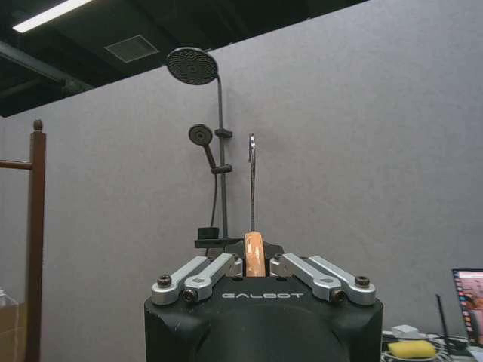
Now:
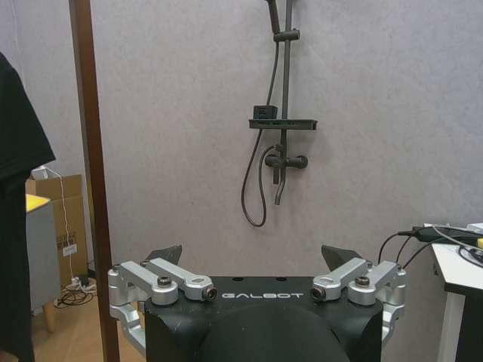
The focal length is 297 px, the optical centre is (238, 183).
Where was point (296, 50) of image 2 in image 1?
[231, 180]
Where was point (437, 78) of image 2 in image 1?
[342, 198]
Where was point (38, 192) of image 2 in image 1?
out of view
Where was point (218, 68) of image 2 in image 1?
[170, 195]
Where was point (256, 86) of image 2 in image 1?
[201, 209]
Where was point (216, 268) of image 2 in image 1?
out of view
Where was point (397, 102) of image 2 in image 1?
[316, 219]
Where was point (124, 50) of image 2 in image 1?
[92, 181]
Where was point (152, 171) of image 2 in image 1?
[110, 291]
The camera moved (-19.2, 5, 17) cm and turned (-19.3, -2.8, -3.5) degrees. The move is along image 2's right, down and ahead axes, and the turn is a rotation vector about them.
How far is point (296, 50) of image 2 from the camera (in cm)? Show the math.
Match in image 1: (231, 180)
Lens distortion: small
With the camera's turn undone = (231, 180) rotated by (19.3, 2.8, 3.5) degrees = (249, 76)
Disparity in x = 249 - 296 = -47 px
Pixels from centre = 249 - 238 = 11 px
Depth = (focal length * move right - pixels from centre * move ahead) / disparity = (297 * (-19.2) - 11 * 17) / (-47) = (-5702.4 - 187) / (-47) = -5889.4 / (-47) = 125.3 cm
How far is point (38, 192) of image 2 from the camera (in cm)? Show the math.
Match in image 1: out of view, so can't triangulate
Depth by eye: about 179.4 cm
